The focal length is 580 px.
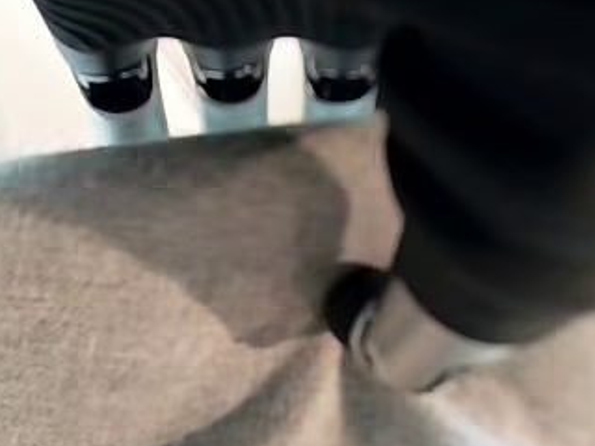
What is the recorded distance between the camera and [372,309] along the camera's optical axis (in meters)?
0.098

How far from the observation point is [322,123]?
121mm

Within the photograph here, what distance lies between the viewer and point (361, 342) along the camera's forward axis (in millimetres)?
101

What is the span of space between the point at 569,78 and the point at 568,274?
0.022 metres

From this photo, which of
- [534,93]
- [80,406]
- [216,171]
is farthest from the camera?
[216,171]

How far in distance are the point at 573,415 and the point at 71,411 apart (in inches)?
3.77

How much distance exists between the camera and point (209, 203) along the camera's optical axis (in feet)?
0.357

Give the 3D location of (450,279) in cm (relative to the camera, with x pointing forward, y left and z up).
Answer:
(7.2, -1.9, -0.7)

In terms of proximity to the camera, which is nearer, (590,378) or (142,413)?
(142,413)

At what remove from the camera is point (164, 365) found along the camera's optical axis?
9.8 cm

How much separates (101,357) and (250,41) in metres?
0.055

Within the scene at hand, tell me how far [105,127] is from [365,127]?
0.052 metres

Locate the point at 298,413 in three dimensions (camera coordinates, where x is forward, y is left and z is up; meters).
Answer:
(0.103, 0.000, -0.035)

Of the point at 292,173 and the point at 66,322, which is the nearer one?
the point at 66,322

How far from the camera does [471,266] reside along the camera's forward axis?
67 mm

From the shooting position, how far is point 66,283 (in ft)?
0.318

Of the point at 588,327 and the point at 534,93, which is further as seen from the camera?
the point at 588,327

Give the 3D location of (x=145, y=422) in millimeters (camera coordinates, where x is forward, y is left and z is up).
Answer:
(94, 25, -33)

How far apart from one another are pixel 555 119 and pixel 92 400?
78 mm

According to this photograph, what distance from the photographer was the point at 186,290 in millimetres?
103

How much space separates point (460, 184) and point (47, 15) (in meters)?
0.069

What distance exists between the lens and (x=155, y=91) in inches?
4.91

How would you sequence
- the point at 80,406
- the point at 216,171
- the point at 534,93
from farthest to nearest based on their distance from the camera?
the point at 216,171 > the point at 80,406 > the point at 534,93
